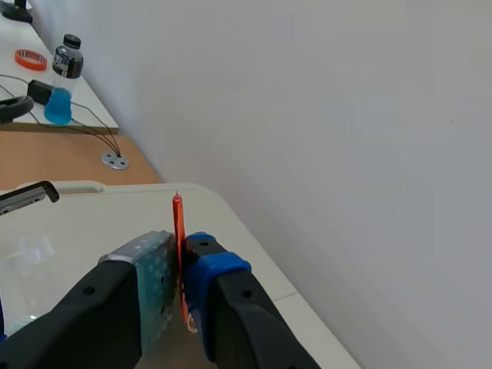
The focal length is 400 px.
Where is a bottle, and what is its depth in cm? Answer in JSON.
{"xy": [67, 57], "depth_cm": 94.0}
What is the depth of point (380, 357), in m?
0.693
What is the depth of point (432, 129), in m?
0.581
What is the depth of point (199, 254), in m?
0.111
